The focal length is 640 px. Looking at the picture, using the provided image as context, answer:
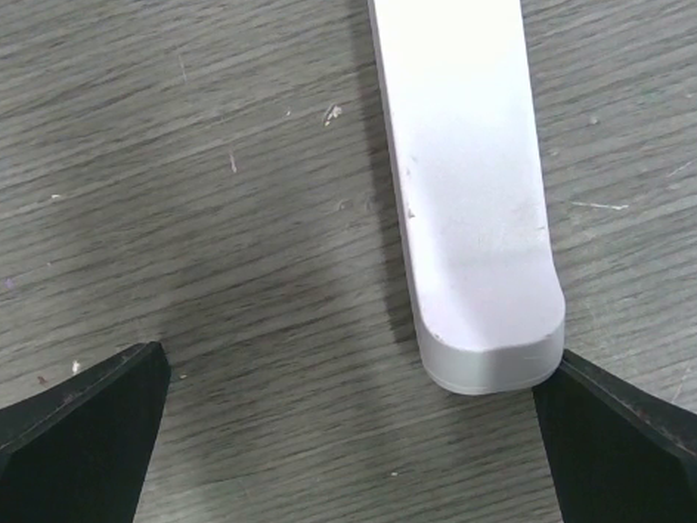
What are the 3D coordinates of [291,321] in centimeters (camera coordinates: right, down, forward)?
(-1.3, 1.4, 15.2)

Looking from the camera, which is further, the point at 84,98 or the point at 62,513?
the point at 84,98

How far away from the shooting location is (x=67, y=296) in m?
0.153

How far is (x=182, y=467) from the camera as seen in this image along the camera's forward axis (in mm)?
154

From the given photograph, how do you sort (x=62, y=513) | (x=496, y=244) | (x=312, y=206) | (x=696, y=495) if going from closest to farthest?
1. (x=696, y=495)
2. (x=62, y=513)
3. (x=496, y=244)
4. (x=312, y=206)

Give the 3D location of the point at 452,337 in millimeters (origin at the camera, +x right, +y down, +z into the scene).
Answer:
(21, 15, 127)

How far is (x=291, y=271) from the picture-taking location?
0.495ft

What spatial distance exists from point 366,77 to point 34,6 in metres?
0.079

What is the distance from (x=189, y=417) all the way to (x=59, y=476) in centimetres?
5.6

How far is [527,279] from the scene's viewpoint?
5.05 inches

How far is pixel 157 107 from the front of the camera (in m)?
0.151

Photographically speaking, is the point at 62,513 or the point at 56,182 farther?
the point at 56,182

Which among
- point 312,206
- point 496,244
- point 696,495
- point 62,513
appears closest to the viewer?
point 696,495

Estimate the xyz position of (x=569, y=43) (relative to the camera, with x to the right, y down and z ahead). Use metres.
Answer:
(0.050, -0.050, 0.146)

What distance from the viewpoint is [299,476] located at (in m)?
0.153

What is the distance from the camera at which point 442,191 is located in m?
0.131

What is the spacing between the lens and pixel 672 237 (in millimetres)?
147

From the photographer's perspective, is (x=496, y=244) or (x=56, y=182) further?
(x=56, y=182)

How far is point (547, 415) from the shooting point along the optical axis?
139mm

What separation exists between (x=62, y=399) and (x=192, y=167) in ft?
0.211

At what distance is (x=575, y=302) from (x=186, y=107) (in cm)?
10.2
